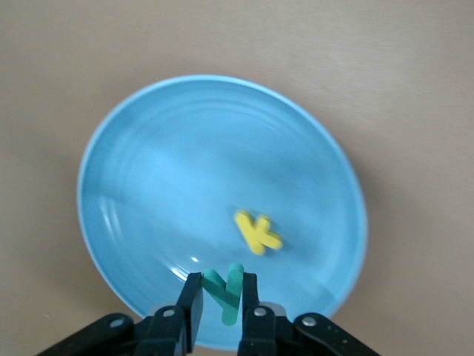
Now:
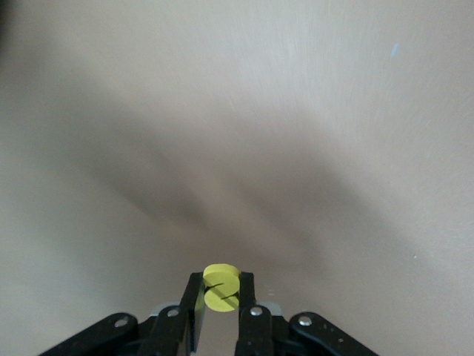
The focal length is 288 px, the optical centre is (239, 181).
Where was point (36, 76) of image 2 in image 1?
[365, 304]
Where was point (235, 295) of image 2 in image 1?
moved
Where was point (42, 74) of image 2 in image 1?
[371, 302]
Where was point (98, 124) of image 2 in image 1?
[427, 337]
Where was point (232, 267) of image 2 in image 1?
moved
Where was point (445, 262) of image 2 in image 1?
out of view
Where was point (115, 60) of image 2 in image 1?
[452, 289]
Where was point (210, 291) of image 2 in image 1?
moved
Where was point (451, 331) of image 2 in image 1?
out of view
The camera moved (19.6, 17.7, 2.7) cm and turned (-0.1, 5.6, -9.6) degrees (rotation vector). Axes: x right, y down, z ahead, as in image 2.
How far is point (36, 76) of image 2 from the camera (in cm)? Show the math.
In image 1: (365, 304)
Lens distortion: small
Without the rotation = (365, 304) rotated by (0.1, -5.6, 9.6) degrees = (312, 316)
Parallax in x = 312 - 36 = 276 px
Pixels from centre = 312 - 239 = 73 px
Depth = (focal length * move right - pixels from centre * move ahead) / parallax = (288 * 19.6 - 73 * 2.7) / 276 = (5644.8 - 197.1) / 276 = 5447.7 / 276 = 19.7 cm
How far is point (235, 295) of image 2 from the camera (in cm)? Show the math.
In image 1: it moved, so can't triangulate
Depth ~ 15.1 cm
